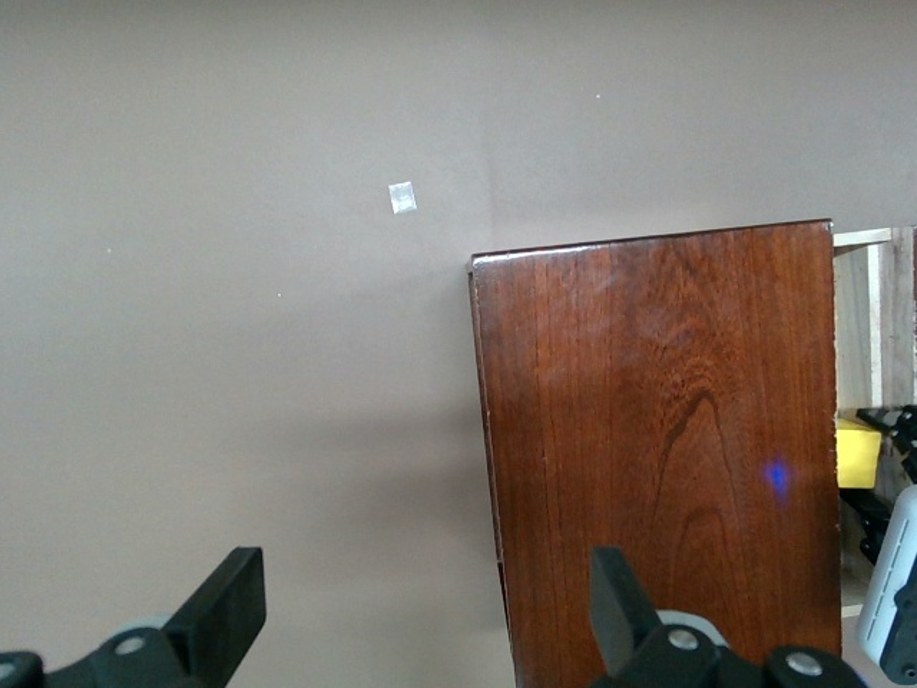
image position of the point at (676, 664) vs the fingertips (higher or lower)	lower
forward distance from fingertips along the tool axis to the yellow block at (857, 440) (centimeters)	29
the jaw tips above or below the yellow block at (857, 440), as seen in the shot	below
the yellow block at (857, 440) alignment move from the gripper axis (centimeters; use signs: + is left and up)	(-33, -4)
